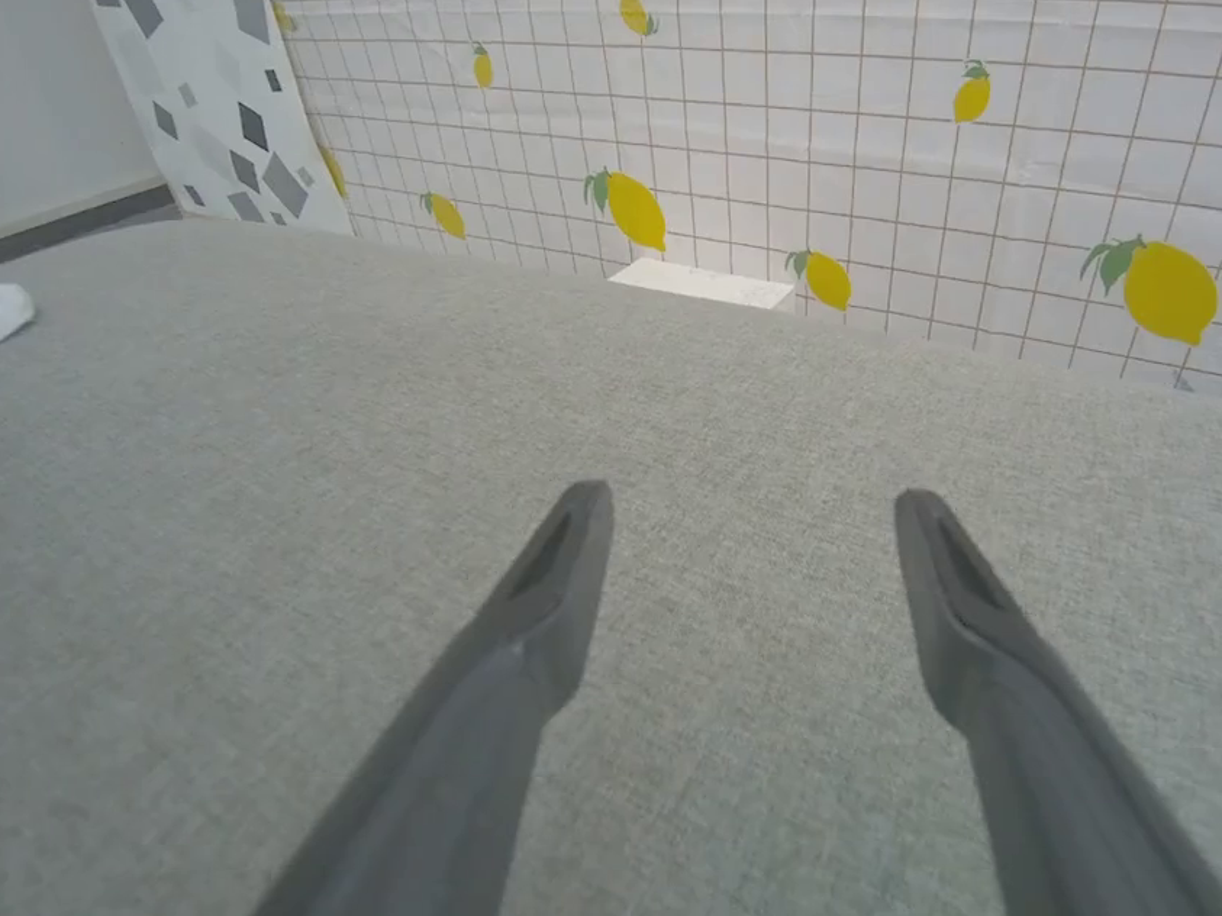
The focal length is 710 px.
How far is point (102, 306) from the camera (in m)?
0.308
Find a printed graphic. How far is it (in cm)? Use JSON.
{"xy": [1170, 293], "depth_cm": 60.9}
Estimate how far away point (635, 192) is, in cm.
82.8
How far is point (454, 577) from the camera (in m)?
0.156
